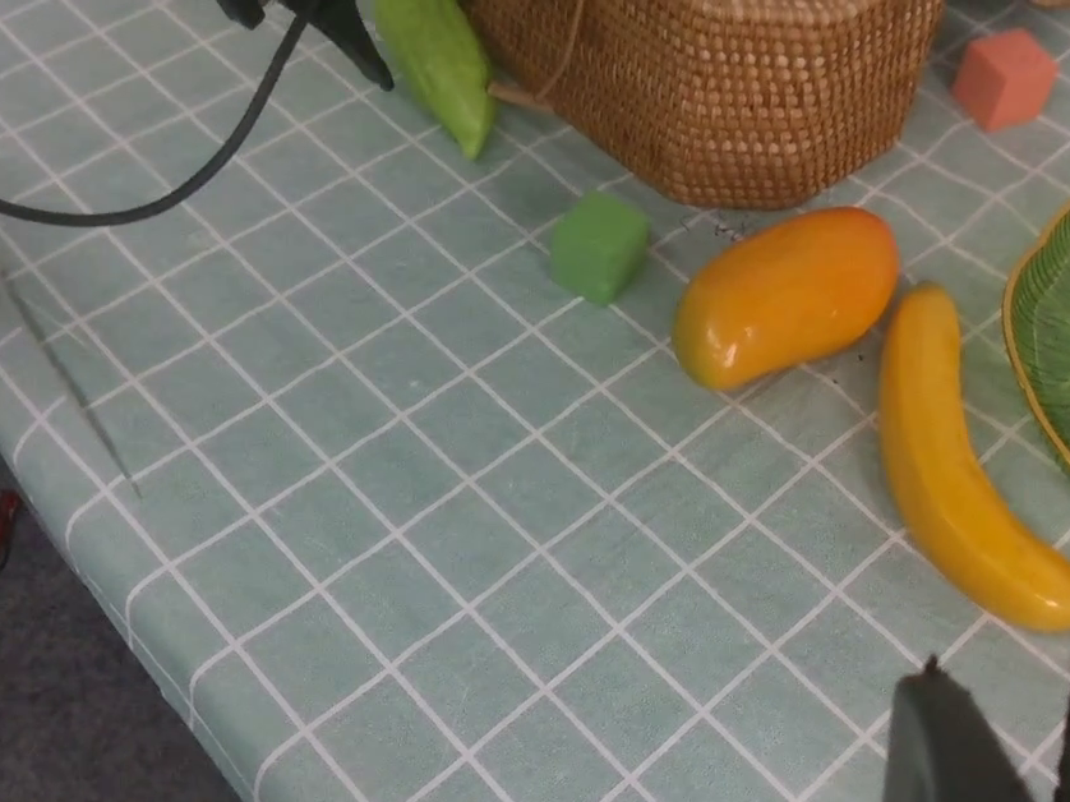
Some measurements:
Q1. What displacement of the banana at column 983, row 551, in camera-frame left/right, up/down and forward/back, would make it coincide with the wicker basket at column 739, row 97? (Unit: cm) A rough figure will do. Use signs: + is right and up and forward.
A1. -8, +21, +8

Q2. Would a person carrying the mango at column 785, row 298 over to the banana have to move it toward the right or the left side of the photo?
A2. right

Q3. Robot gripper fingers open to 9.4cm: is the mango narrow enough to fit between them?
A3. Yes.

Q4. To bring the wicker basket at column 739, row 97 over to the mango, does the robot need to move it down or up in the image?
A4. down

